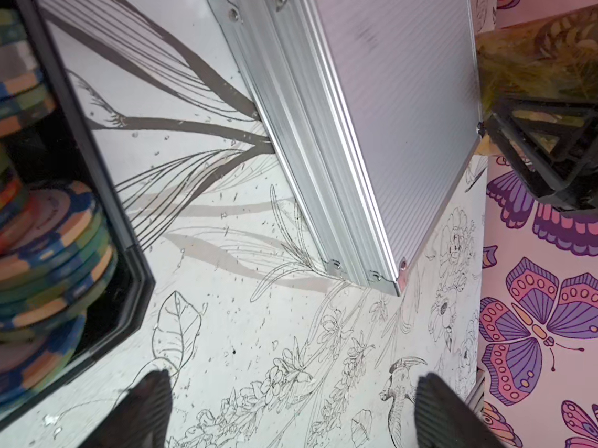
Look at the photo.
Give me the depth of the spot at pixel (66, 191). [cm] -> around 10.7 cm
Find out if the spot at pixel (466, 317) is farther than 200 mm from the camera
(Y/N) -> Y
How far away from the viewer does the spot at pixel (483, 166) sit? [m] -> around 0.556 m
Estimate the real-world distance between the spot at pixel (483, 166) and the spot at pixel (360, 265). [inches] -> around 16.2 in
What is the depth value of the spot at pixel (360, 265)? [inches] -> around 9.8 in
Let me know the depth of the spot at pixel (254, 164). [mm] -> around 217 mm
